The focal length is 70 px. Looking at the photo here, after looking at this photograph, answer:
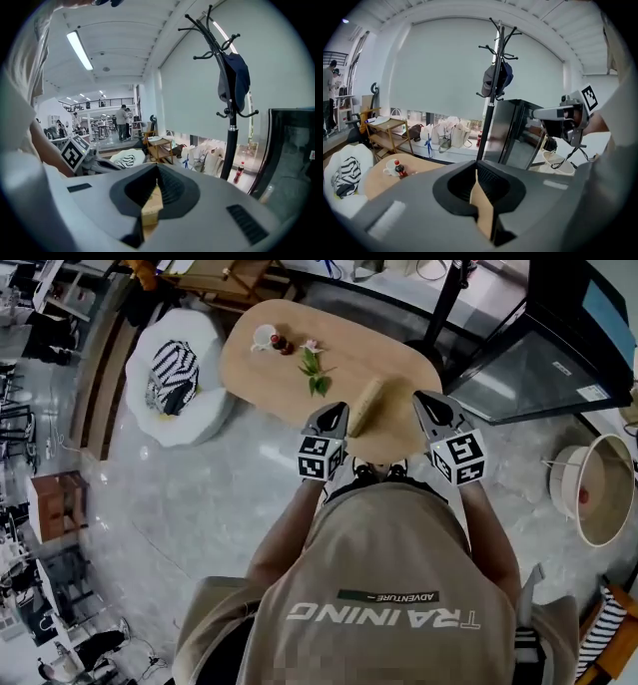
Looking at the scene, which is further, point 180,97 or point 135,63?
point 135,63

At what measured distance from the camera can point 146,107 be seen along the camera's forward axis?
2760 mm

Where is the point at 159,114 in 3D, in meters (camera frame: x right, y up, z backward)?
(-0.013, 0.305, -1.947)

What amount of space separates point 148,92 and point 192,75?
5.655 feet

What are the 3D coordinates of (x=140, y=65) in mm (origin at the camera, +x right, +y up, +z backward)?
(-659, 2036, -2036)

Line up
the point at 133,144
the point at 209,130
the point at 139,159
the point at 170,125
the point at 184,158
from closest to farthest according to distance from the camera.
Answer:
the point at 209,130 < the point at 184,158 < the point at 139,159 < the point at 170,125 < the point at 133,144

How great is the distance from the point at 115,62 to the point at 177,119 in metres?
2.45

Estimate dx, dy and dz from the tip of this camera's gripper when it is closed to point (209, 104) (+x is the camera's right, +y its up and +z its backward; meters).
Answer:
(0.629, 0.321, -0.704)

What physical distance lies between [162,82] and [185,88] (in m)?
0.92

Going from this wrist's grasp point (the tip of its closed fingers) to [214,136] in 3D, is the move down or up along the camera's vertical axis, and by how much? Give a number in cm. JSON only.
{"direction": "down", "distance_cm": 7.3}

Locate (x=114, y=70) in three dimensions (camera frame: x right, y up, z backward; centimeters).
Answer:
(-153.8, 192.0, -196.5)

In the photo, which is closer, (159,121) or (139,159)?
(139,159)

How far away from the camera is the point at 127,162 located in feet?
4.34

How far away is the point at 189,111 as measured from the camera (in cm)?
114.8

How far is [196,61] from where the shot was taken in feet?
2.64

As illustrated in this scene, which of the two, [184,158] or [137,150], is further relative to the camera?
[137,150]

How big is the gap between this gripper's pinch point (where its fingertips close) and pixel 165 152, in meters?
1.28

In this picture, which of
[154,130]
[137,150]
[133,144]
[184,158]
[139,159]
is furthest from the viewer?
[133,144]

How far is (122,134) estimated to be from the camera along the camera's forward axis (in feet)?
9.52

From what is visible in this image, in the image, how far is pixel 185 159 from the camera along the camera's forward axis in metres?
1.06

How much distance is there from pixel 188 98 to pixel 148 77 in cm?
185.1

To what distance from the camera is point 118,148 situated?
2387 mm

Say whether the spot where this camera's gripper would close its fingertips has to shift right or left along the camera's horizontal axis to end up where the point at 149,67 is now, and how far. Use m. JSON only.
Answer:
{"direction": "left", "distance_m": 0.301}

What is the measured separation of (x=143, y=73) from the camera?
245.0cm

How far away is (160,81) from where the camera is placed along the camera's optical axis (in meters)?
1.90

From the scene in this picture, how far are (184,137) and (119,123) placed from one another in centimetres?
244.5

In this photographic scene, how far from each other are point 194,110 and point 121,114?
2.69m
